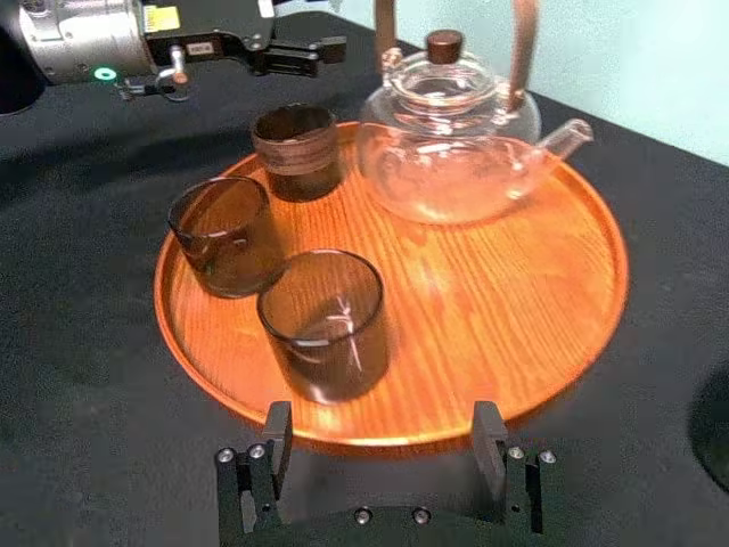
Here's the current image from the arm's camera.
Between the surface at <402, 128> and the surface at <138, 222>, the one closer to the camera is the surface at <402, 128>.
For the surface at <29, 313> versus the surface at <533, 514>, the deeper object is the surface at <29, 313>.
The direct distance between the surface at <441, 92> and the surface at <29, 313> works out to 34 centimeters.
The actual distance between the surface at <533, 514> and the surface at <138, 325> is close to 27 centimeters.
